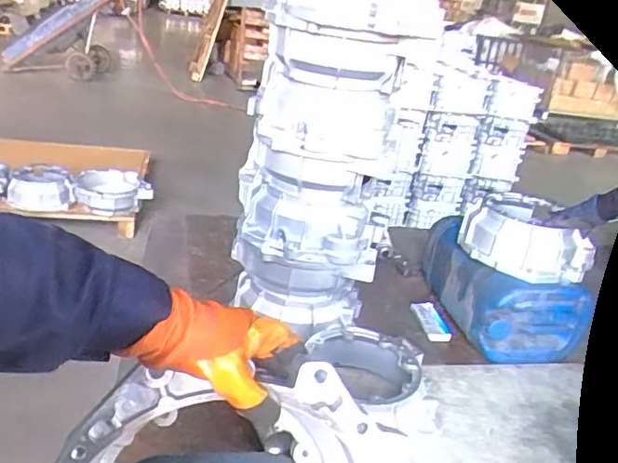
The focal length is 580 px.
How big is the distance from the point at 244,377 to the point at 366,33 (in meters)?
0.782

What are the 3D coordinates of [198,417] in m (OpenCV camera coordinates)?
(-0.213, 0.361, 1.114)

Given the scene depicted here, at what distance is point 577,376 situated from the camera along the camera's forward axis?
1407mm

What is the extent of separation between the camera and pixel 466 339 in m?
1.493

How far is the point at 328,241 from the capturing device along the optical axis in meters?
1.267

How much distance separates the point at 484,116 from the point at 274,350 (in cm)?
211.3

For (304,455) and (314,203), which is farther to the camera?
(314,203)

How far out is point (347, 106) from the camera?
45.96 inches

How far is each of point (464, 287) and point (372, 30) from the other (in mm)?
714

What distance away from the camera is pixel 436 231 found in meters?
1.676

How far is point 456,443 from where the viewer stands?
1.155 metres

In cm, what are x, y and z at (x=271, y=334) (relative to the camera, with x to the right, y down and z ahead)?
(-3.2, 8.7, 48.6)

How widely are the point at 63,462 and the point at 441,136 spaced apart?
2248 mm

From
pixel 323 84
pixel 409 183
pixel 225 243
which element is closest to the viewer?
pixel 323 84

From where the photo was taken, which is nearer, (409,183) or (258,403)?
(258,403)

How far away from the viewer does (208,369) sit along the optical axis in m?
0.432

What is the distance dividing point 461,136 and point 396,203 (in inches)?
18.75

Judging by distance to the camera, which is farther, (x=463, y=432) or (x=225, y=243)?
(x=225, y=243)

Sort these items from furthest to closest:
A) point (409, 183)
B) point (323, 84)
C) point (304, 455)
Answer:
point (409, 183) → point (323, 84) → point (304, 455)

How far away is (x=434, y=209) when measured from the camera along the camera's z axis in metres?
2.756

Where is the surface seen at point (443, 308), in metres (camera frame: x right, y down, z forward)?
(0.368, 0.210, 1.578)

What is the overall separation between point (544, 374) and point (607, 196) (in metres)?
0.444

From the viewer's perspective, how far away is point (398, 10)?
1053mm
